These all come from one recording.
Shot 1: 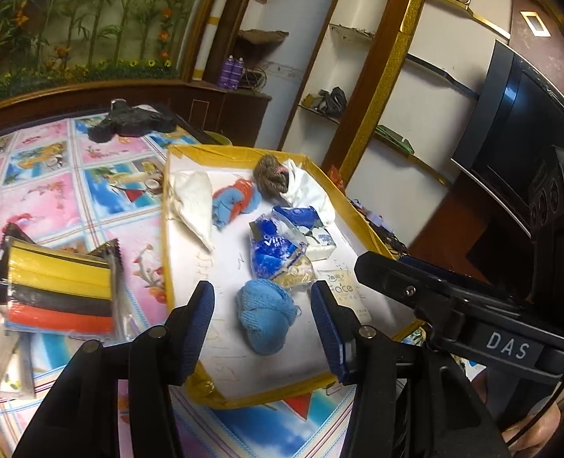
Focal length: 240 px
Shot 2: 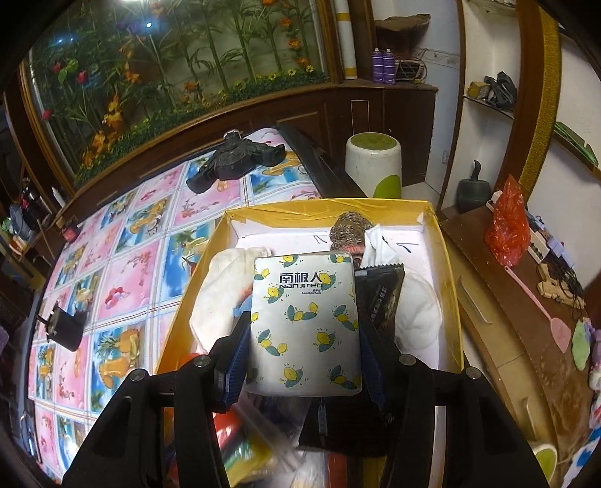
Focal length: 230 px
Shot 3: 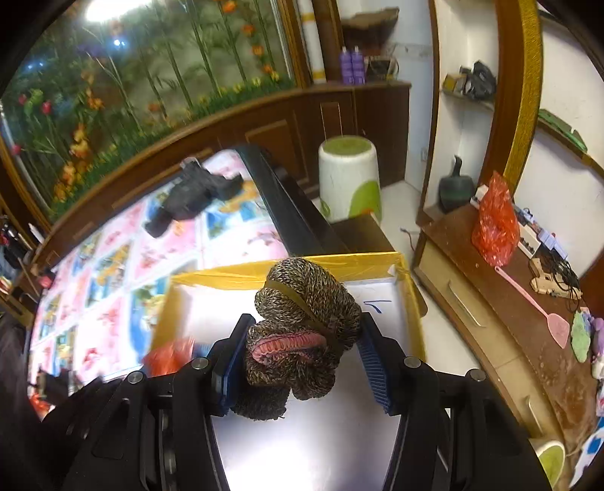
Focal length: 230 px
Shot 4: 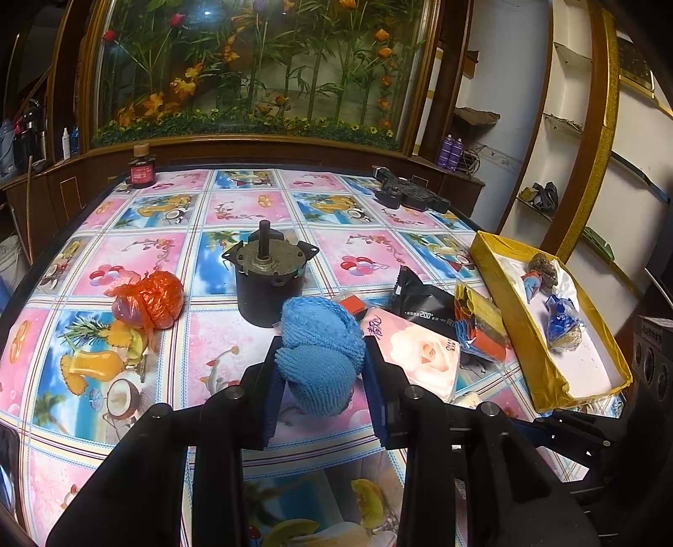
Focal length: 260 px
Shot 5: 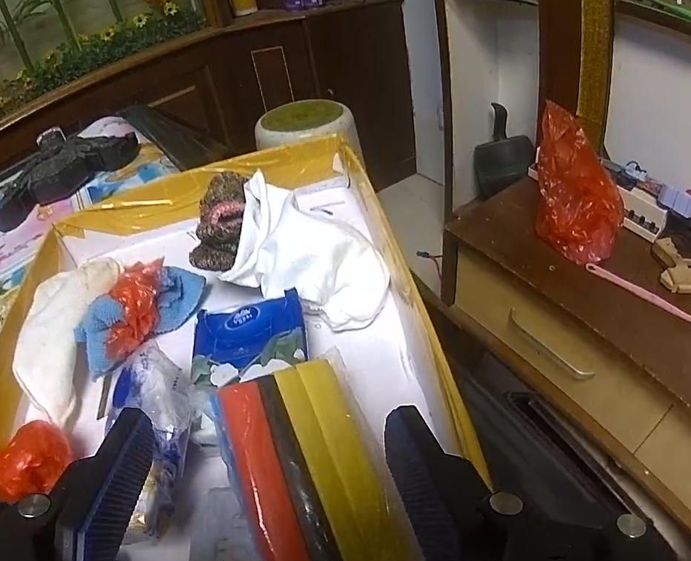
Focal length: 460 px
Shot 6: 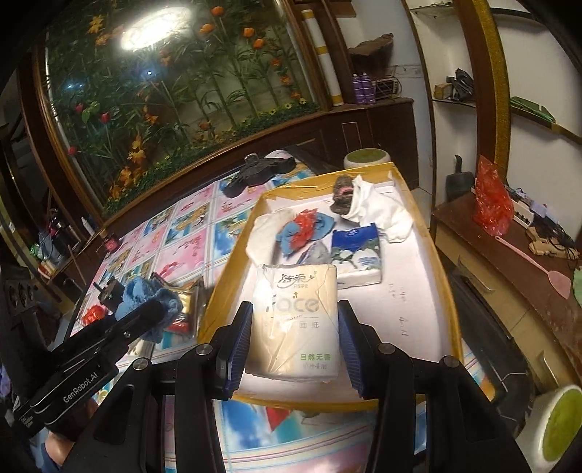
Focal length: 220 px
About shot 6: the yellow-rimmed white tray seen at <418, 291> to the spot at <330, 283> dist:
13.8 centimetres.
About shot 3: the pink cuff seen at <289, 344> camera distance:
9.7 centimetres.
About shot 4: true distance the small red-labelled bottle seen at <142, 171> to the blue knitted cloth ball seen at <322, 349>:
51.3 centimetres.
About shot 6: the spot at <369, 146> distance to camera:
132.6 centimetres.
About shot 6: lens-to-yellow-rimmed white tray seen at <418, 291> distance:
20.6 centimetres.
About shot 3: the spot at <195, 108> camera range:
92.9 centimetres.
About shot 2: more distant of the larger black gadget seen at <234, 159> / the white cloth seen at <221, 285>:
The larger black gadget.
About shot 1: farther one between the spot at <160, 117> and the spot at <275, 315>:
The spot at <160, 117>.
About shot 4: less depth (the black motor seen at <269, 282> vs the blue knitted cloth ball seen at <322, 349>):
The blue knitted cloth ball.
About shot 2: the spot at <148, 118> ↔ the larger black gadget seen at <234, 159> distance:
103.7 centimetres.
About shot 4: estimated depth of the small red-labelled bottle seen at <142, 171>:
38.8 centimetres.
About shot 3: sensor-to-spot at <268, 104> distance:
98.1 centimetres.
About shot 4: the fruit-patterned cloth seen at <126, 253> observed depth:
24.7 centimetres.
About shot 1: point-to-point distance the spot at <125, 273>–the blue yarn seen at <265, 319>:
13.1 centimetres.
